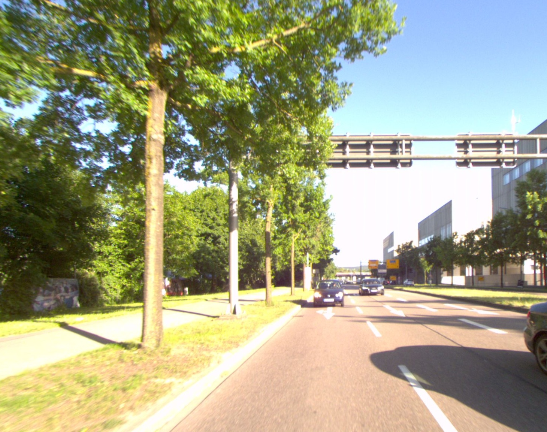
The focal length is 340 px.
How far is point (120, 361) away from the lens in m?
6.36

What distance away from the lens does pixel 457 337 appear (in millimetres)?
7801

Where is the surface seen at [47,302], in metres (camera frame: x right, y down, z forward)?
(-10.60, 4.25, 18.05)

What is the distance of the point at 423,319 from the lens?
37.0 feet

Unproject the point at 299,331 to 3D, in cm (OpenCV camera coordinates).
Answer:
(85, 360, 1035)

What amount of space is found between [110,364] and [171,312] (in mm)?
9536

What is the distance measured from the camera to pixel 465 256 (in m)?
53.0

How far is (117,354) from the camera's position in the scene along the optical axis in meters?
7.19

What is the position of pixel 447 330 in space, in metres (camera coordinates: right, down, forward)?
(5.11, 3.27, 8.92)

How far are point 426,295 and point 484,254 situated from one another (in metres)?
33.5

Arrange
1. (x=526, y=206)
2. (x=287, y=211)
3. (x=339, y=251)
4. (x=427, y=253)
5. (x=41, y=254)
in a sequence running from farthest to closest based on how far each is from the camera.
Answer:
(x=427, y=253)
(x=339, y=251)
(x=526, y=206)
(x=287, y=211)
(x=41, y=254)

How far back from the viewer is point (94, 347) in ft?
27.1

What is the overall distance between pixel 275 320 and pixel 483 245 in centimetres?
4186

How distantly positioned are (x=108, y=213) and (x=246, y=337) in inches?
469

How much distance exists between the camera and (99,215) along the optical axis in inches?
695

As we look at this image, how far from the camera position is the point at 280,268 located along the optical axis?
69356 millimetres

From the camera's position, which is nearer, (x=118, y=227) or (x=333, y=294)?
(x=333, y=294)

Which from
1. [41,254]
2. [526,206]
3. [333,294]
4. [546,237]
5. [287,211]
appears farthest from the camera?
[526,206]

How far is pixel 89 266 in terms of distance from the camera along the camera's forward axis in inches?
740

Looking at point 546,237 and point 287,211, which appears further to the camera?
point 546,237

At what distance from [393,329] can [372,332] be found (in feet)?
2.58

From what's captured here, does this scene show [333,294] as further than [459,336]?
Yes

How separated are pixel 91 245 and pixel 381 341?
15283 mm
